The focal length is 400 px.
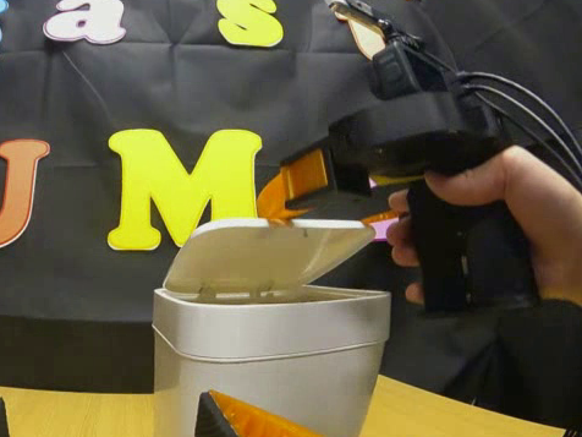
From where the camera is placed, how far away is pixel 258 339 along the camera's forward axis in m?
0.250

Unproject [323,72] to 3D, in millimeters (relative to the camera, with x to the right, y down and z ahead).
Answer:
(121, -426, 990)

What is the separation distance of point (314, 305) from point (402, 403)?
0.575 m

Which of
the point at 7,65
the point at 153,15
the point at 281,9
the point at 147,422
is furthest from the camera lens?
the point at 281,9

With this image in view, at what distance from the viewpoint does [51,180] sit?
71.0 cm

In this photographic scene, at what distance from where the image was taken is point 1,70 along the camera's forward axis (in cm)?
70.2

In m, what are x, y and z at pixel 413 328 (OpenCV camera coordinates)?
(0.346, 0.299, 0.956)

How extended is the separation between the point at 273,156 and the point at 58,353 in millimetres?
687

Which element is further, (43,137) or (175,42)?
(175,42)

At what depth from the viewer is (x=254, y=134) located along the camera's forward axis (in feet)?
2.995

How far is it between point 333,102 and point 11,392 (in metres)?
1.052

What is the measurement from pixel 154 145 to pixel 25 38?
0.496m

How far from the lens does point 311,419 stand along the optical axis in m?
0.267

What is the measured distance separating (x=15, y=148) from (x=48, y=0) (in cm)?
53.2

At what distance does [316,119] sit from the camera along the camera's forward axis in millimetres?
956

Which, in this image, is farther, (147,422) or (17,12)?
(17,12)

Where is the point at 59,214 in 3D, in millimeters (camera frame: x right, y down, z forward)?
(-471, -12, 699)

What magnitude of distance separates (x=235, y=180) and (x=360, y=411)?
26.07 inches

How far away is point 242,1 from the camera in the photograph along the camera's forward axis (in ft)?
3.236

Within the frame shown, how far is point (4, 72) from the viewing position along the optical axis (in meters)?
0.704

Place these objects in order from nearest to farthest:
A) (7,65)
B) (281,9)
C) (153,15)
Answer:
(7,65), (153,15), (281,9)

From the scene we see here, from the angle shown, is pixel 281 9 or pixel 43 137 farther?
pixel 281 9

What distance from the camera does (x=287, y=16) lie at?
40.20 inches
